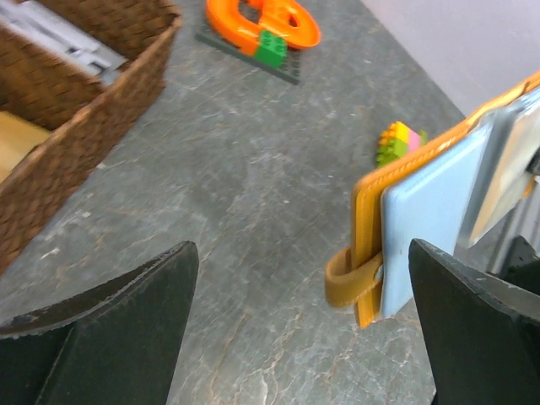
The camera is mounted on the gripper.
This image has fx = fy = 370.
Left/right direction to push the mustard-orange bifold card holder at (354, 278) to the green brick at (270, 54): left.
Judged by distance to the camera, the green brick at (270, 54) versus the mustard-orange bifold card holder at (354, 278) is farther.
The answer for where the green brick at (270, 54) is vertically in the image relative to the mustard-orange bifold card holder at (354, 278) is up.
